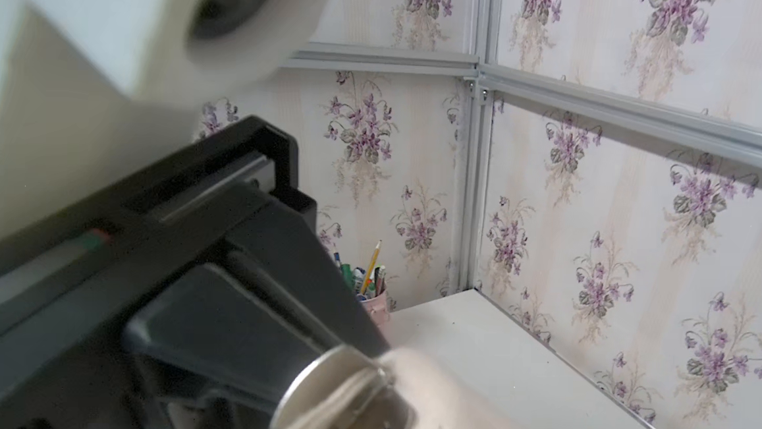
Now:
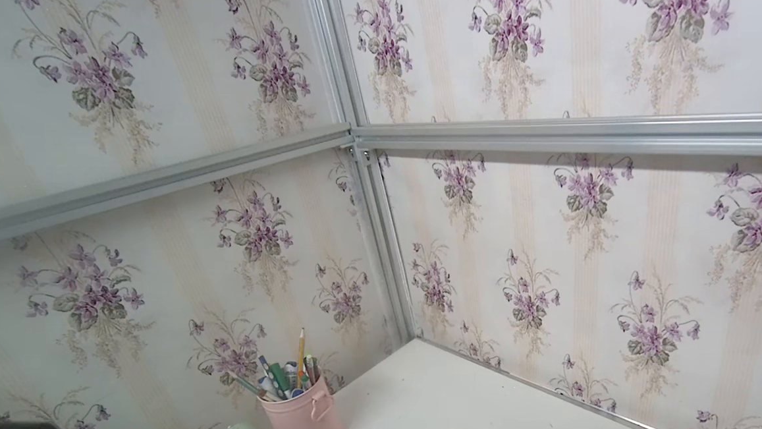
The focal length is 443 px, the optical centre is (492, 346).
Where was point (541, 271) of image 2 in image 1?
[622, 262]
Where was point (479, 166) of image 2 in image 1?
[595, 139]
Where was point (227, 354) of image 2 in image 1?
hidden
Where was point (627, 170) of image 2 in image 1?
[750, 187]
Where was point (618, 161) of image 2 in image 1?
[743, 176]
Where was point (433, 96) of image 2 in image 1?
[570, 54]
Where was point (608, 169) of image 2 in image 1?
[730, 180]
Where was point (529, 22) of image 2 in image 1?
[698, 5]
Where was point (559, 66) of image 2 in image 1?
[714, 61]
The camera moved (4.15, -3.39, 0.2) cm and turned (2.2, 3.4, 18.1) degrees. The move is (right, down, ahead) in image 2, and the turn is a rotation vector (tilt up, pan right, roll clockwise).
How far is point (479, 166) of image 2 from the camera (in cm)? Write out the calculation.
In image 1: (595, 139)
Lens distortion: small, but non-square pixels can throw off triangulation
Depth ~ 68.3 cm
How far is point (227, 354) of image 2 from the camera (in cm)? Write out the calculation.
In image 1: hidden, so can't triangulate
Depth ~ 73.5 cm
